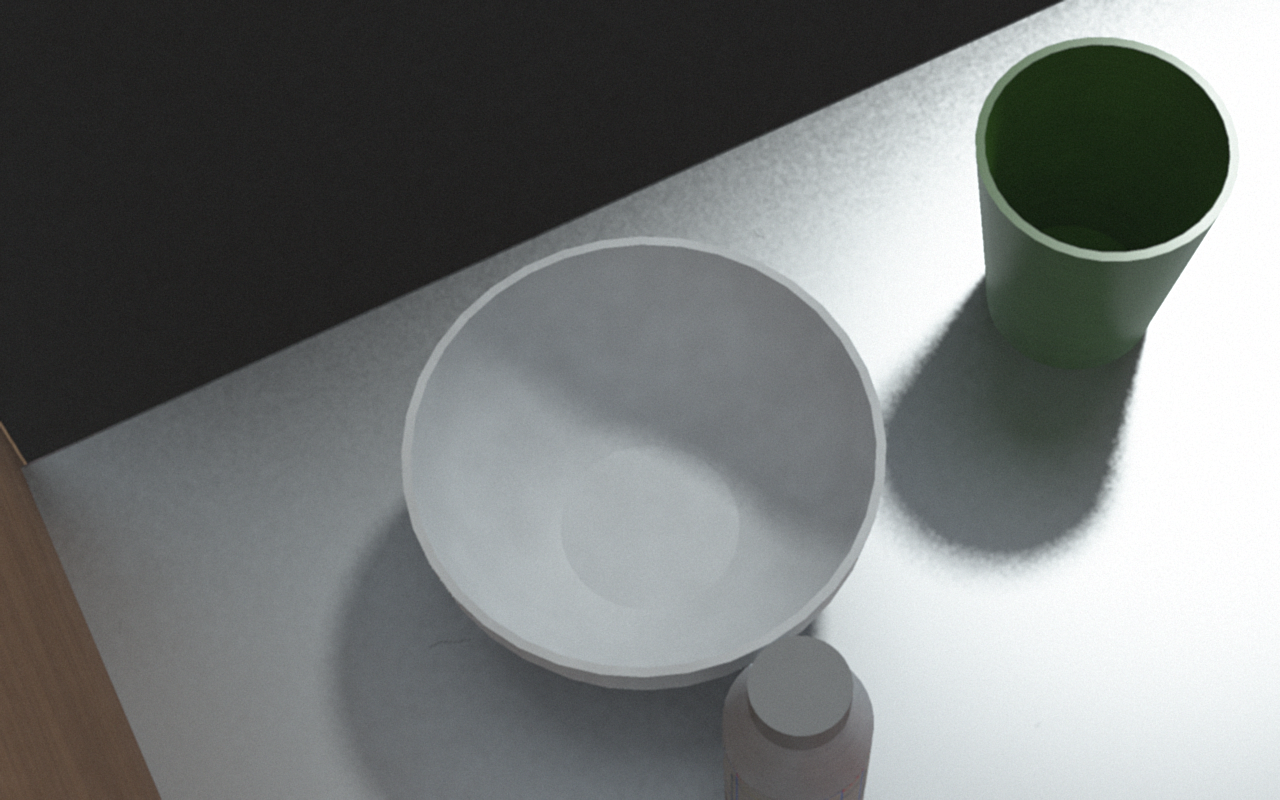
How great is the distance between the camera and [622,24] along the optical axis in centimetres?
110.6

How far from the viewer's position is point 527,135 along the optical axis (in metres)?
1.146

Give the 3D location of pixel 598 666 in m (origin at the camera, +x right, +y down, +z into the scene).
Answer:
(-0.012, 0.080, 0.738)

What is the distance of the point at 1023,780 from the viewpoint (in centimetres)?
78.7

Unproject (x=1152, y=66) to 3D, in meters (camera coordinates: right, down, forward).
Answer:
(0.165, -0.107, 0.793)

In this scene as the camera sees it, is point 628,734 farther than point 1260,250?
No

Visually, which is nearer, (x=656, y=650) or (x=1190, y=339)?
(x=656, y=650)

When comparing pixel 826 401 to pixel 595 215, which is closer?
pixel 826 401

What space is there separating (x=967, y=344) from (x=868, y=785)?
0.163 meters

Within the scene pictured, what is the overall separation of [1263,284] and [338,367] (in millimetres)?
324

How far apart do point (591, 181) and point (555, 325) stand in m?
0.394

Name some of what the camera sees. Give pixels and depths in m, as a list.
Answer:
- bowl (644, 461): 0.837 m
- cup (1098, 186): 0.850 m

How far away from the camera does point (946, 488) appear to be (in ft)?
2.731

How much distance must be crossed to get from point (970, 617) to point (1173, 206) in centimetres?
15.4

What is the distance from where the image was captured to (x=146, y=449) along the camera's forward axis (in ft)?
2.789

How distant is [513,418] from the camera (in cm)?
82.7

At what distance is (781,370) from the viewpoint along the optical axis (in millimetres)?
819

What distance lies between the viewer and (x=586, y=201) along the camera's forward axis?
122.2cm
